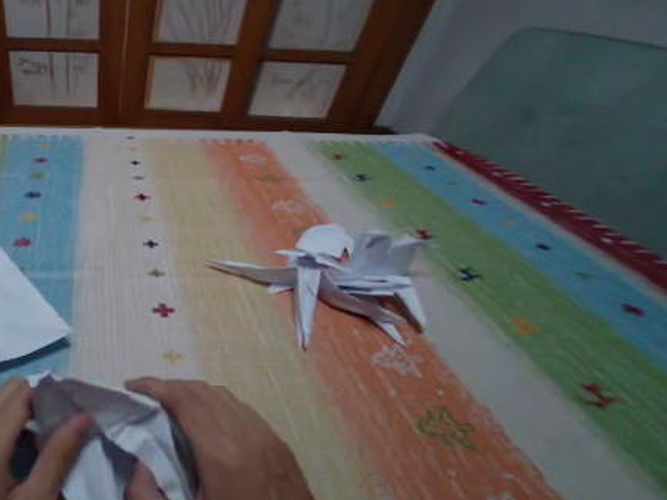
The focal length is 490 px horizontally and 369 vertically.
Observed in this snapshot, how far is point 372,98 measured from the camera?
2.585 meters

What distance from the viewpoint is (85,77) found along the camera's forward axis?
1.902 meters

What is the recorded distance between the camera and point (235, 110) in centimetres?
235.6

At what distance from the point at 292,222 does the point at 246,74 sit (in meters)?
1.871

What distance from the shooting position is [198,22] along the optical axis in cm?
191.4

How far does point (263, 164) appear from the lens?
78.9 cm

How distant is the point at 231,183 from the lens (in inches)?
28.06

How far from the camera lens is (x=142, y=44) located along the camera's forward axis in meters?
1.871

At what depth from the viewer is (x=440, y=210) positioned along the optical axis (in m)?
0.805

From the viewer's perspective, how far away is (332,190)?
2.538ft

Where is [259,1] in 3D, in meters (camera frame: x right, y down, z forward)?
(-0.228, -1.344, 1.896)

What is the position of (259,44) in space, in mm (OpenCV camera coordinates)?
(-255, -1193, 2083)

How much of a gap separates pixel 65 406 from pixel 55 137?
631 millimetres

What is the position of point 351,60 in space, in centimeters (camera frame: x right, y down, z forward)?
(12.4, -116.3, 236.4)

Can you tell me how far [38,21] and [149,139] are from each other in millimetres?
1545
